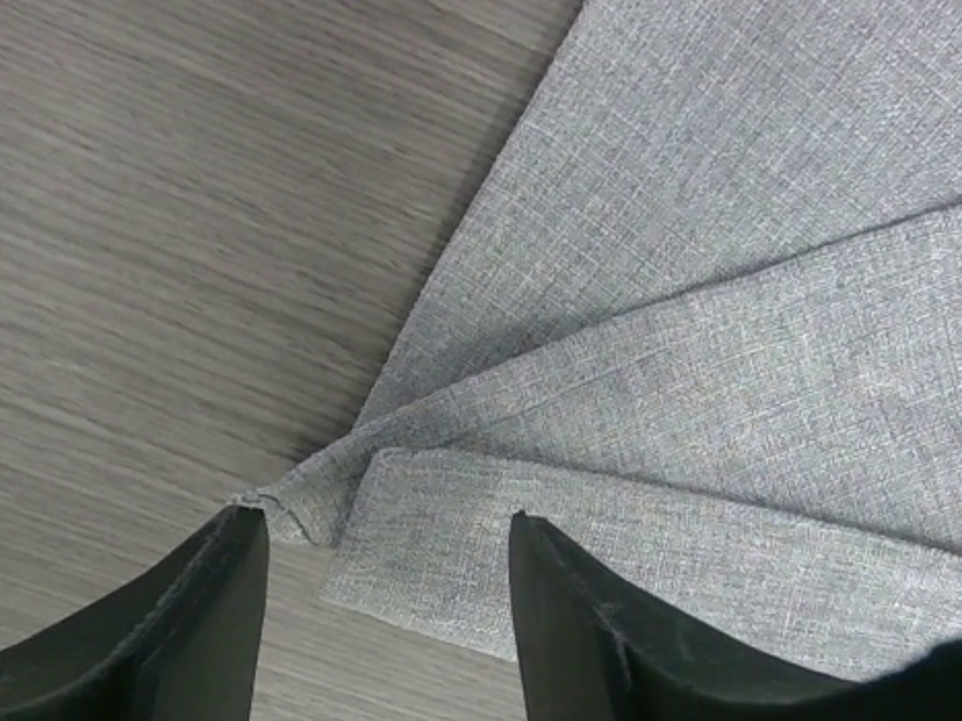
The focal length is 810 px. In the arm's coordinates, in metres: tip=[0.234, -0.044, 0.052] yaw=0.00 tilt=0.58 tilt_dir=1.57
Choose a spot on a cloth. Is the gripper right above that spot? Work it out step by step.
Cloth: at (734, 328)
Where the gripper would land: (386, 488)
Gap right in the image ≈ 0.076 m
Gap up in the image ≈ 0.032 m
Image right, in the arm's axes = (cos(yaw), sin(yaw)) = (cos(0.00), sin(0.00)) = (1.000, 0.000)
Image up, in the arm's axes = (-sin(yaw), cos(yaw)) = (0.000, 1.000)
Move = gap right × image right + gap up × image up = 0.076 × (1.000, 0.000) + 0.032 × (0.000, 1.000) = (0.076, 0.032) m
Target = tip + move = (0.234, -0.044) + (0.076, 0.032) = (0.310, -0.012) m
Distance to move = √(0.076² + 0.032²) = 0.082 m
Lined up (within 0.02 m)? 0.082 ≥ 0.02, so no
